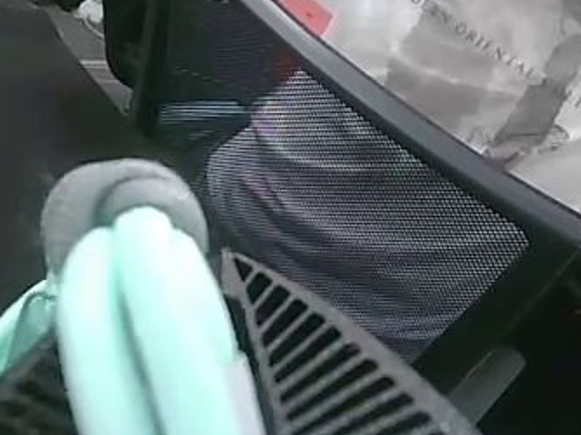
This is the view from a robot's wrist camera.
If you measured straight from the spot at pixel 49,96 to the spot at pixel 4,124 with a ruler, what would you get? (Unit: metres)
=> 0.059
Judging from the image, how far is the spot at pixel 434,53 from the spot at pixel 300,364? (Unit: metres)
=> 0.624
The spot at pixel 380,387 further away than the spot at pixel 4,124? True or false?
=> False.
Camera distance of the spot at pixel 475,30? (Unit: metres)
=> 0.672
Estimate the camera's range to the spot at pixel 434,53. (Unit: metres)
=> 0.689
